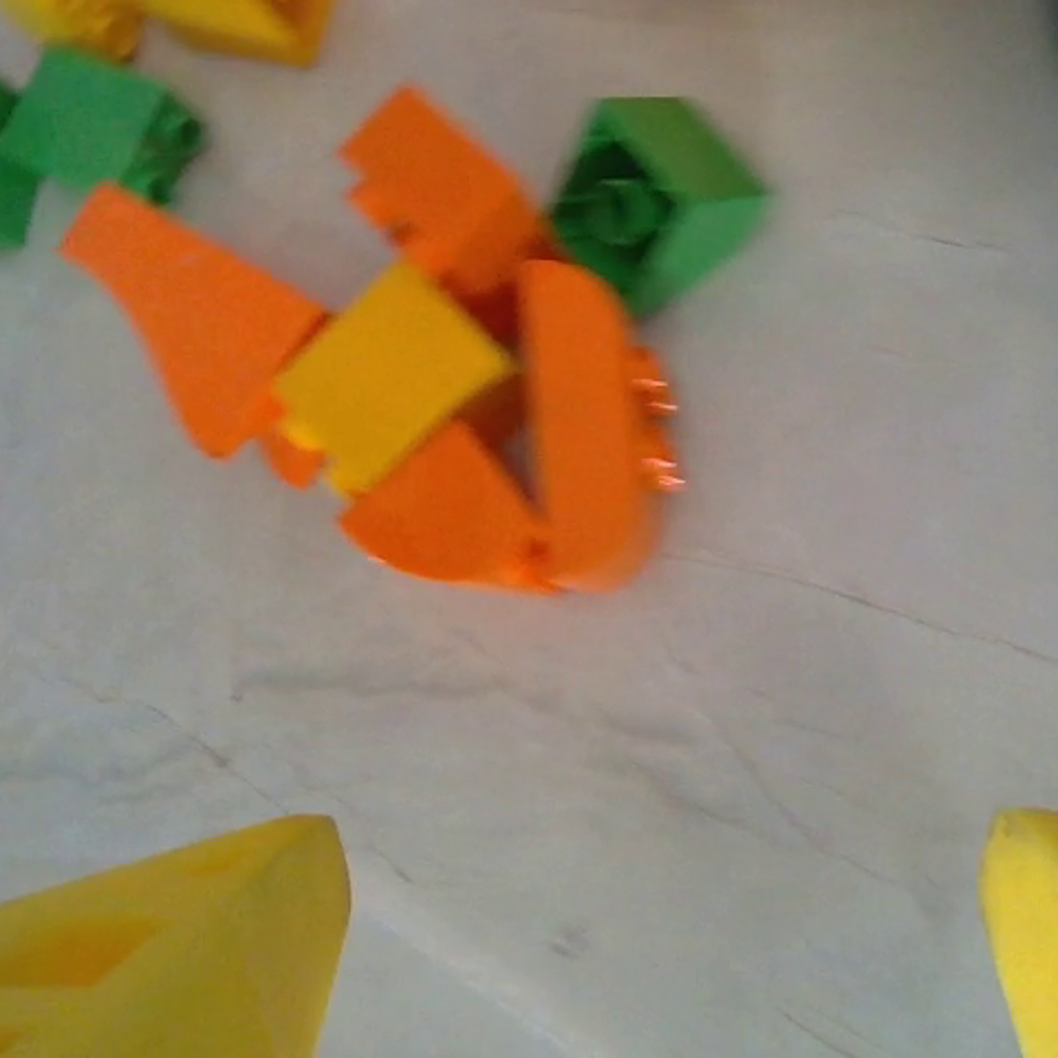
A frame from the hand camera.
If the photo is rotated 90 degrees clockwise, which ends up farther right: the green brick at column 662, row 199 or the yellow brick at column 402, row 358? -> the green brick
If this photo were mirrored left-to-right, would the yellow brick at column 402, row 358 then appear to the left of the green brick at column 662, row 199? -> no
If the green brick at column 662, row 199 and the yellow brick at column 402, row 358 traded places, would the green brick at column 662, row 199 end up to the right or left of the yellow brick at column 402, row 358? -> left
